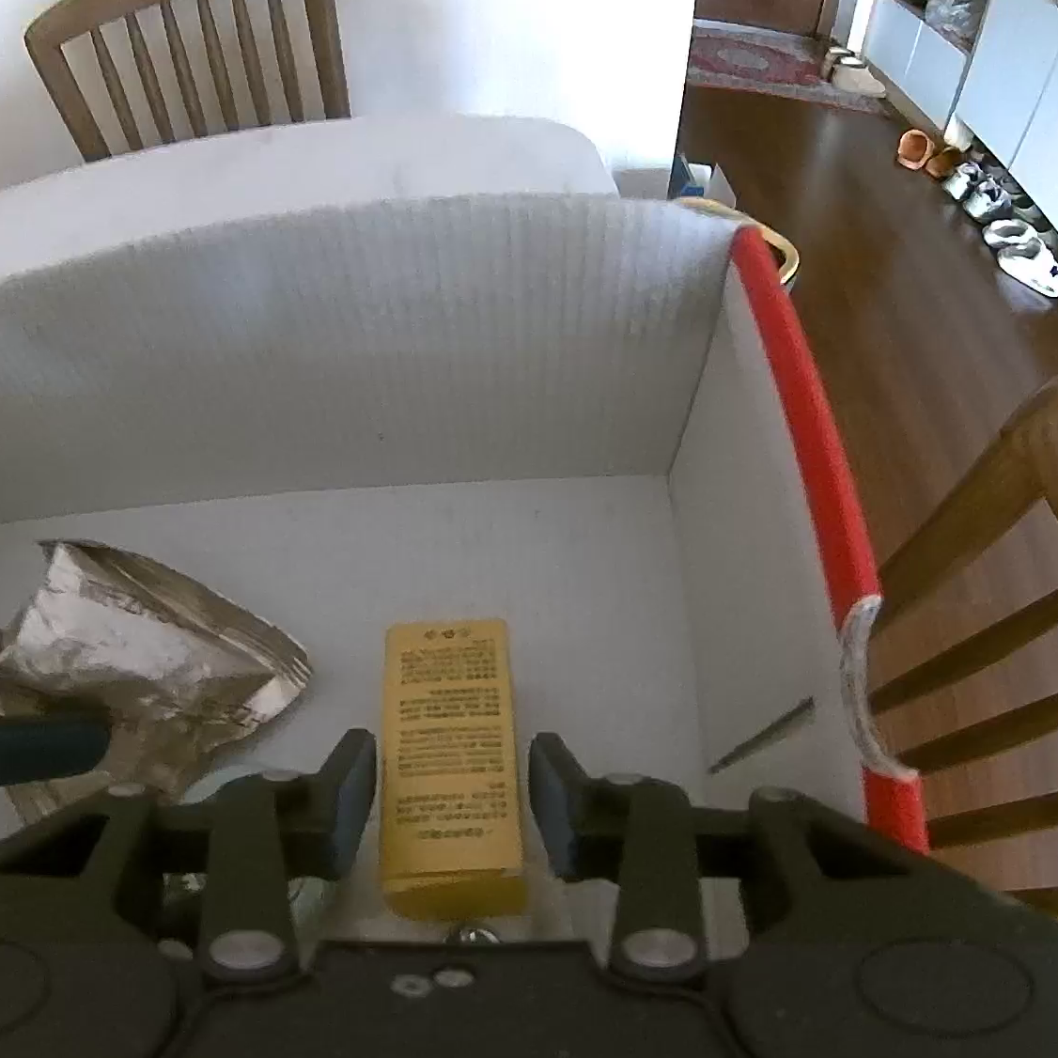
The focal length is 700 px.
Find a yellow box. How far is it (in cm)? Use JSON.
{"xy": [452, 819], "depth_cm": 13.3}
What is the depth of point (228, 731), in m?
0.20
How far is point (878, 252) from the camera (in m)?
1.36
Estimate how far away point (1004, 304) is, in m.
1.28
